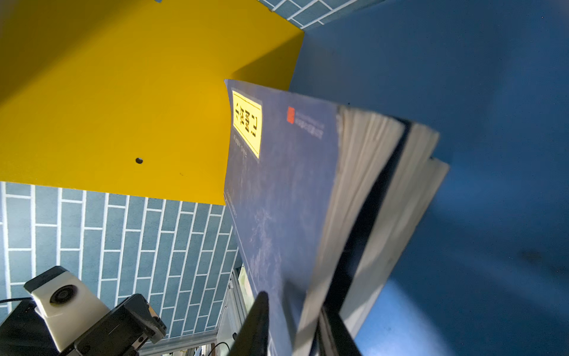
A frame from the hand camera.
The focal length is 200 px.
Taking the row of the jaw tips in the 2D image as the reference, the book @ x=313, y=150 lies above it.
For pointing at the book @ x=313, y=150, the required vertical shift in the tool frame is up.
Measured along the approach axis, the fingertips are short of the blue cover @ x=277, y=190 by 3.1 centimeters.
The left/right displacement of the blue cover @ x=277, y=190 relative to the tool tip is 0.5 centimeters left.
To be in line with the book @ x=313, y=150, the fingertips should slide 1.0 centimeters right.
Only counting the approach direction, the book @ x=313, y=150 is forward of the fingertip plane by 0.8 centimeters.
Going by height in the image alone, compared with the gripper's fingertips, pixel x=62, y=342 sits lower.
